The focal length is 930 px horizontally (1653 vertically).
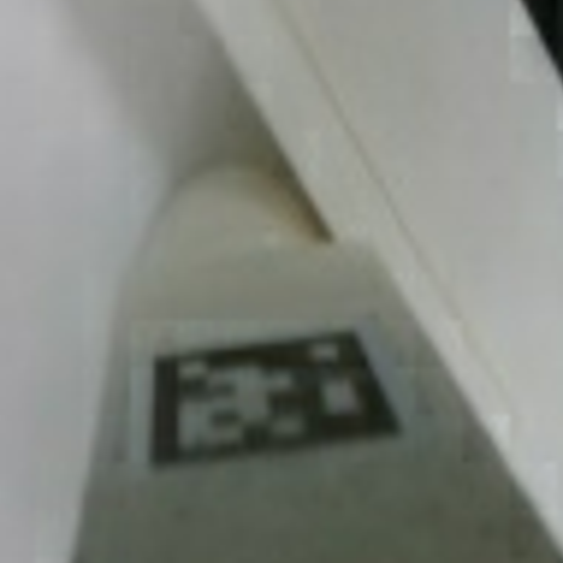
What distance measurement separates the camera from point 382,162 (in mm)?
117

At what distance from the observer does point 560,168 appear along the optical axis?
0.393ft

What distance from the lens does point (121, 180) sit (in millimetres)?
138

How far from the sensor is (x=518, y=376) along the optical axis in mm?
123

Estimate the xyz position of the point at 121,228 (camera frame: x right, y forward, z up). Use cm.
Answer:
(-2.4, 13.9, 0.4)

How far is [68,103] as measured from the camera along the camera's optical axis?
0.446 feet

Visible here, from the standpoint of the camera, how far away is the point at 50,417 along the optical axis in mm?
141

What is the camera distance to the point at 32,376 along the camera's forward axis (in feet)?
0.46

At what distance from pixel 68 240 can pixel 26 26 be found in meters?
0.02

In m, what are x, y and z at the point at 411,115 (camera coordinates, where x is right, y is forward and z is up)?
(0.016, 0.116, 0.011)

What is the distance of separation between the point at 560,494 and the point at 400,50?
1.59 inches

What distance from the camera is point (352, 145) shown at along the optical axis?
0.12m

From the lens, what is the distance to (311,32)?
0.11m

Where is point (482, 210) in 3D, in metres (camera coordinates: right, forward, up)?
(0.025, 0.119, 0.005)

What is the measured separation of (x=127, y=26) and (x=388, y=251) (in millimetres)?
44
